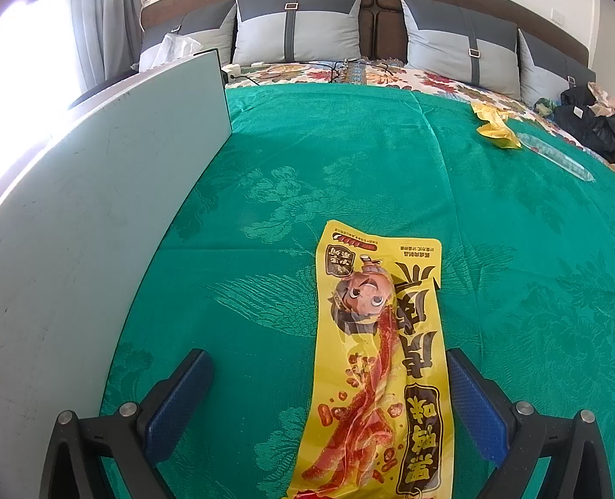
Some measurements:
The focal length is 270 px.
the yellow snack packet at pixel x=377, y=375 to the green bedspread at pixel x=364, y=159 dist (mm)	172
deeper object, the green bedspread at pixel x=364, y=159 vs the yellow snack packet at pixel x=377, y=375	green bedspread
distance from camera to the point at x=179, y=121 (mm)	167
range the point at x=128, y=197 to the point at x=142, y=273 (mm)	48
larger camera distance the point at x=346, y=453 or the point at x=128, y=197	point at x=128, y=197
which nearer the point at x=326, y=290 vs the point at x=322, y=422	point at x=322, y=422
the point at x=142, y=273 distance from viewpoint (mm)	145
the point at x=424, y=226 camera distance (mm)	158
